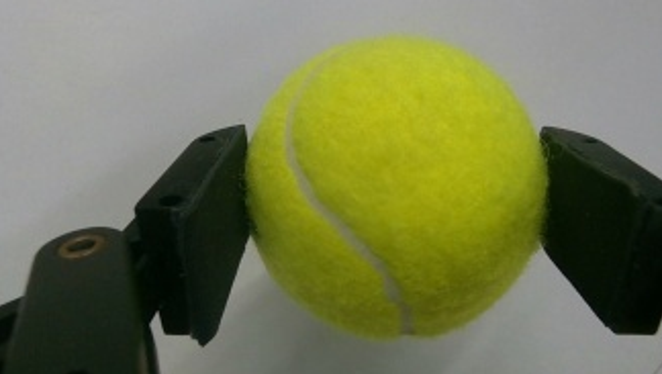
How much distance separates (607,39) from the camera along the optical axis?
8.41 inches

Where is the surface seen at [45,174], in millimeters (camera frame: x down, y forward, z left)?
(-5, 175, 107)

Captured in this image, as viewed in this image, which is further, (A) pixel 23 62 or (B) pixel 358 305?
(A) pixel 23 62

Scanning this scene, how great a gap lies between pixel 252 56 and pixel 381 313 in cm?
14.5

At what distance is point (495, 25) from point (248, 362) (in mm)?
187

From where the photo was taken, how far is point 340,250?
8.6 centimetres

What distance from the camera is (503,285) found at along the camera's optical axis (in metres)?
0.092

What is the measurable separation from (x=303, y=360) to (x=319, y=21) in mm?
148

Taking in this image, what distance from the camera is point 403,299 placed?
87mm

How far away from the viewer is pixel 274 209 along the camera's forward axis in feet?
0.307

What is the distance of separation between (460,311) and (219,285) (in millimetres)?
50

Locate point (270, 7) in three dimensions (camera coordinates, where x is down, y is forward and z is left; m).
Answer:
(-0.084, 0.211, 0.028)

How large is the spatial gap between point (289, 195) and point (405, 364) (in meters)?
0.093

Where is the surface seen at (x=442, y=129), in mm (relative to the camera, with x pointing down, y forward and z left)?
(-11, 85, -22)

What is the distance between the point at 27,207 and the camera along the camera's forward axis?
0.170 metres

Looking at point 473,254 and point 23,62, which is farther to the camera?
point 23,62

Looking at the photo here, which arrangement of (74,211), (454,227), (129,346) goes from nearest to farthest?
(129,346) < (454,227) < (74,211)

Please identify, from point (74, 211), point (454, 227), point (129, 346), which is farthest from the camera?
point (74, 211)

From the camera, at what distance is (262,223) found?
0.321 feet

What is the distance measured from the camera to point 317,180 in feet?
0.286

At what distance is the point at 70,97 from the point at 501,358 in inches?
7.76

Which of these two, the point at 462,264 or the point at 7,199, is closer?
the point at 462,264

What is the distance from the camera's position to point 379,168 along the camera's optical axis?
0.274 feet
